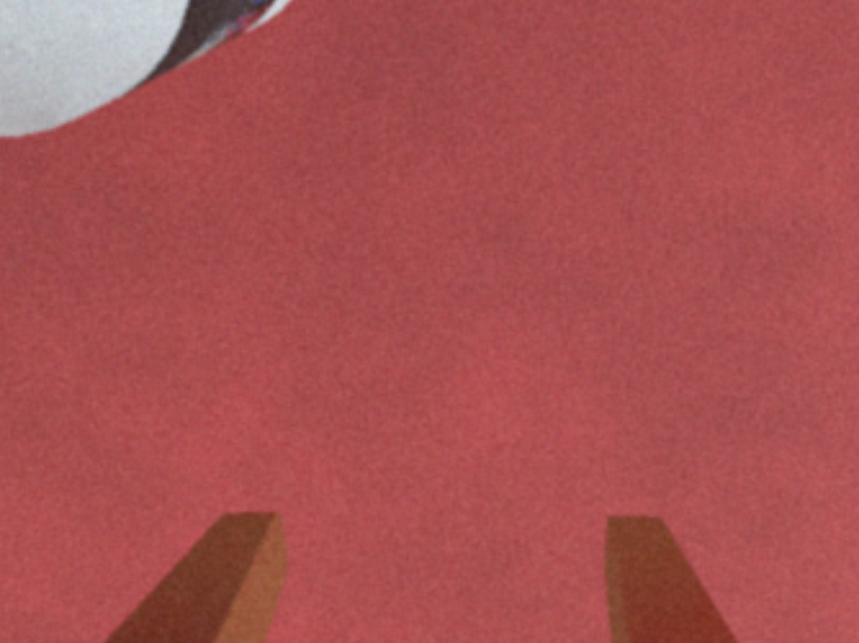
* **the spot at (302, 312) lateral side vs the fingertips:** Left.
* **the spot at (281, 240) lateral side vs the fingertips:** Left.
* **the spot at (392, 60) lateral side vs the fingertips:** Left.
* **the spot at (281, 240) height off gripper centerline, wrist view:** Up: 1.4 cm.
